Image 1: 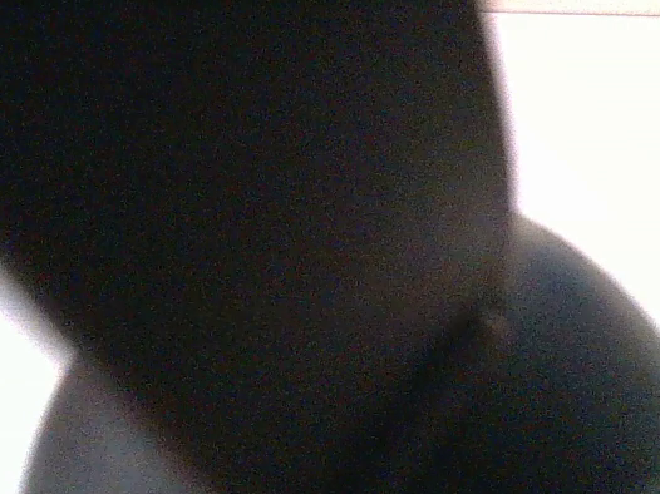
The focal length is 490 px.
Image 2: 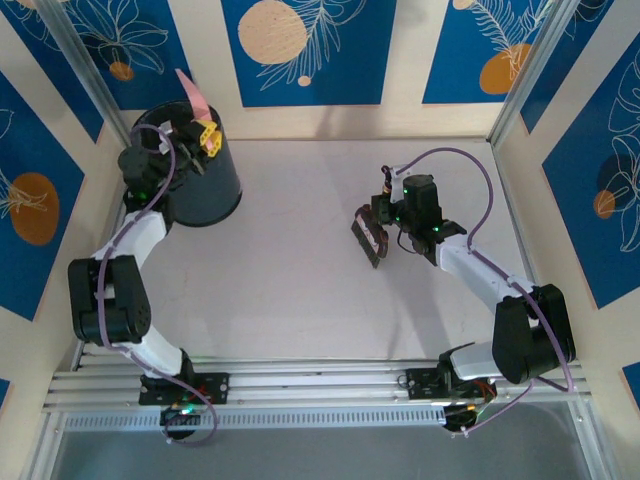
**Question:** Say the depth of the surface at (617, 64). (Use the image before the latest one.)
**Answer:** 34.0 cm.

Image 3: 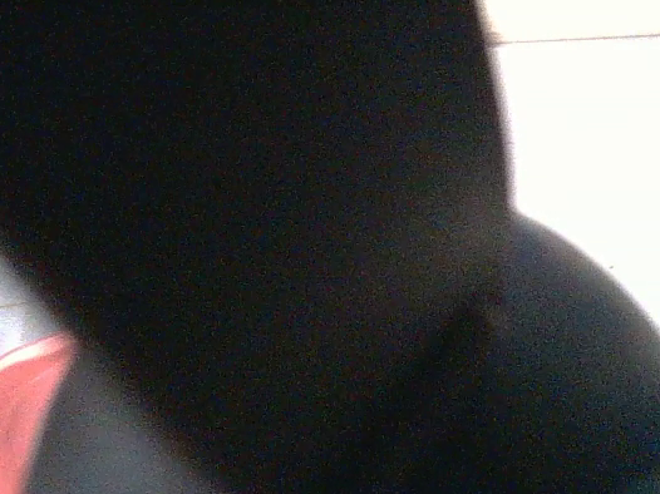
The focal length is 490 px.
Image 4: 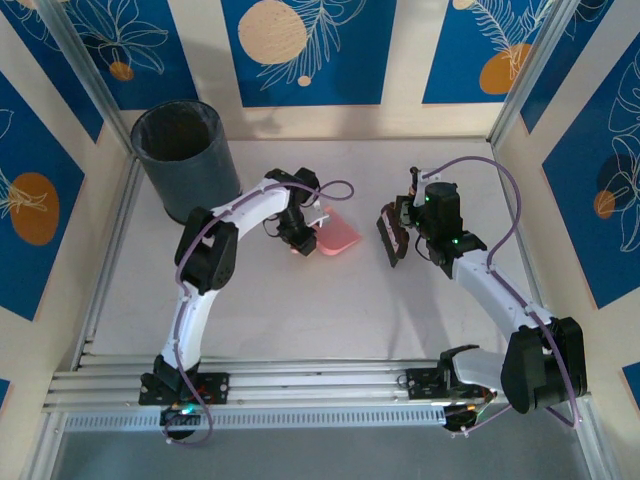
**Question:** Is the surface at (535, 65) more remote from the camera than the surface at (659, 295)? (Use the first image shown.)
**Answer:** Yep.

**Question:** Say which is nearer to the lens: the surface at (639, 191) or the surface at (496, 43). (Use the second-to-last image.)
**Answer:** The surface at (639, 191).

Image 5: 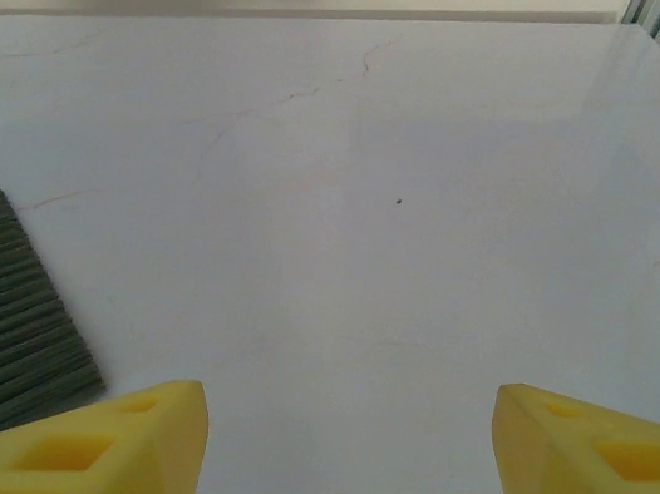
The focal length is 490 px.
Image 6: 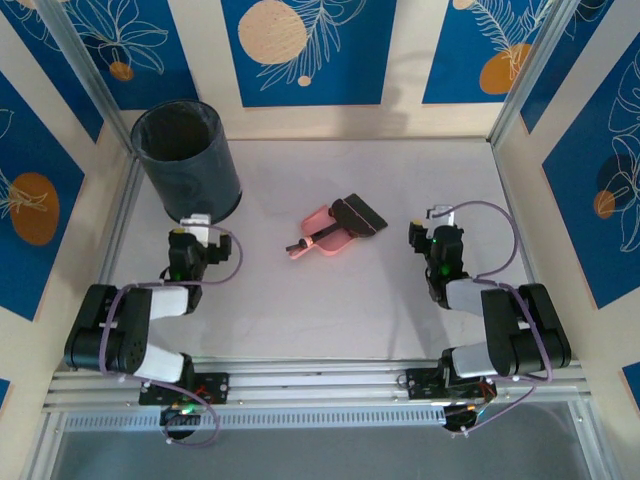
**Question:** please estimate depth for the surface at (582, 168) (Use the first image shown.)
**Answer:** 30.7 cm.

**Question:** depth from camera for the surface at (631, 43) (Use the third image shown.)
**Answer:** 40.3 cm.

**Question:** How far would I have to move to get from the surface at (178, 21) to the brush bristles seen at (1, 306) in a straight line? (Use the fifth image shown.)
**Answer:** 28.2 cm.

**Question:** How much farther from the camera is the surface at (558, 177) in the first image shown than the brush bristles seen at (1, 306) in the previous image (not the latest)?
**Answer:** 9.4 cm.

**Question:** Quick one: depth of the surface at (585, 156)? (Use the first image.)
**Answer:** 31.1 cm.

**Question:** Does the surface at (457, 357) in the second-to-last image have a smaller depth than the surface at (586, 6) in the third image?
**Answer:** Yep.

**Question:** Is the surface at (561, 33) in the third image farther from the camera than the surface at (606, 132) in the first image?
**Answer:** Yep.

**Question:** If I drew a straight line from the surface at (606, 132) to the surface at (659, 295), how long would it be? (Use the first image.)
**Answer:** 11.7 cm.

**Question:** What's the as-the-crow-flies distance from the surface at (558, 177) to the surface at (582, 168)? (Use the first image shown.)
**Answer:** 1.6 cm.

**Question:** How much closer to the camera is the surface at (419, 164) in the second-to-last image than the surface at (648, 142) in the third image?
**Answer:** 5.9 cm.

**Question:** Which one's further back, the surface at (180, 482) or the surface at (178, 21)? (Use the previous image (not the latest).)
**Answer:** The surface at (178, 21).

